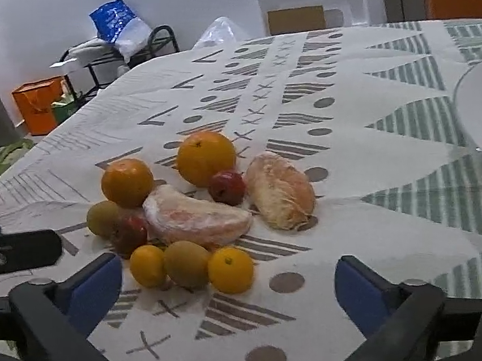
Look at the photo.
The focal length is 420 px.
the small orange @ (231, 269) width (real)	0.9 inches
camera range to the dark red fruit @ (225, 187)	10.8 inches
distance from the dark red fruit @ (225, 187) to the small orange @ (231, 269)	2.9 inches
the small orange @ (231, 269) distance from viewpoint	8.3 inches
